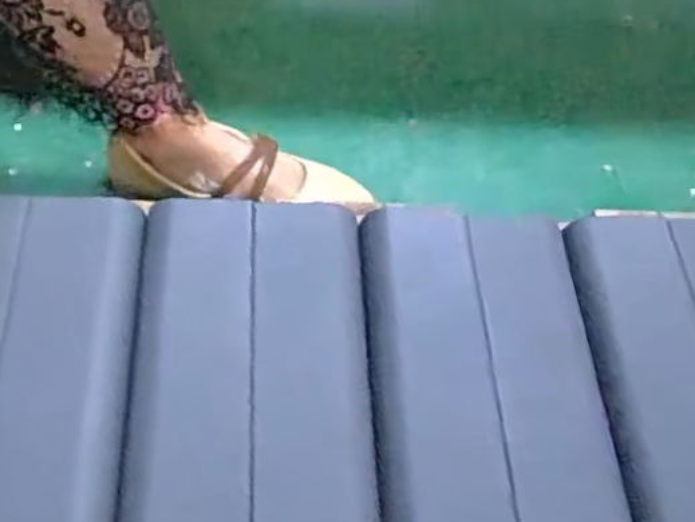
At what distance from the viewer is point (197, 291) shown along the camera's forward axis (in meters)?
0.520

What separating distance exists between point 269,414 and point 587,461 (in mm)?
189

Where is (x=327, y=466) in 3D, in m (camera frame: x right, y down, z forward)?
(-0.012, 0.120, 0.466)

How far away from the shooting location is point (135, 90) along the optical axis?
0.608 m

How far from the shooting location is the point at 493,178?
775 millimetres

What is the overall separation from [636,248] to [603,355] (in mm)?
106

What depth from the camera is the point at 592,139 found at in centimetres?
83.8

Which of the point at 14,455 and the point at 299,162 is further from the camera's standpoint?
the point at 299,162

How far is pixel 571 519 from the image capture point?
0.451 meters

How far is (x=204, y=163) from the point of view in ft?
2.200

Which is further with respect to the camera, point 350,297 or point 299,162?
point 299,162

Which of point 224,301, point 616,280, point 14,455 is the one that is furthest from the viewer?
point 616,280

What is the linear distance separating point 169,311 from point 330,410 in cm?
12.1

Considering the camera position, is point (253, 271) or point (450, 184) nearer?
point (253, 271)

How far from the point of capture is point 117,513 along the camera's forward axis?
438mm

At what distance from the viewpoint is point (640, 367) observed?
515mm

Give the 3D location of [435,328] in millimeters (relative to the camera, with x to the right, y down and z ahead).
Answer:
(57, 44, 519)

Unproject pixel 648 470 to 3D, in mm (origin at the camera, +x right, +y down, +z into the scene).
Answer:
(178, 124, 476)

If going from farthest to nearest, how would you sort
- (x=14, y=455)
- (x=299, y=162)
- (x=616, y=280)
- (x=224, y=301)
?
(x=299, y=162) → (x=616, y=280) → (x=224, y=301) → (x=14, y=455)

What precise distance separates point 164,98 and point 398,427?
31.5 cm

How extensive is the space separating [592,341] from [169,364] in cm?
27.2

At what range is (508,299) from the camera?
533 millimetres
